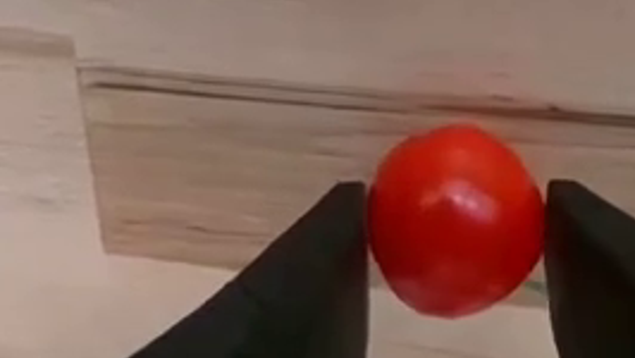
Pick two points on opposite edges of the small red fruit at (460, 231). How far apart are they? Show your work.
Physical span: about 2.5 cm
Endpoints: (413, 137), (496, 302)
Span in pixels = sqrt((496 - 413)^2 + (302 - 137)^2) = 185 px
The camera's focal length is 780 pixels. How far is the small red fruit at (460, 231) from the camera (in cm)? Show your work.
Depth = focal length * physical span / span in pixels = 780 * 2.5 / 185 = 10.5 cm
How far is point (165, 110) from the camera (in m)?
0.114
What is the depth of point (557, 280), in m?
0.095
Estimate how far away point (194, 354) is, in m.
0.061
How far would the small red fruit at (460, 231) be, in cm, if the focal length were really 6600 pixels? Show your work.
Depth = focal length * physical span / span in pixels = 6600 * 2.5 / 185 = 89.2 cm
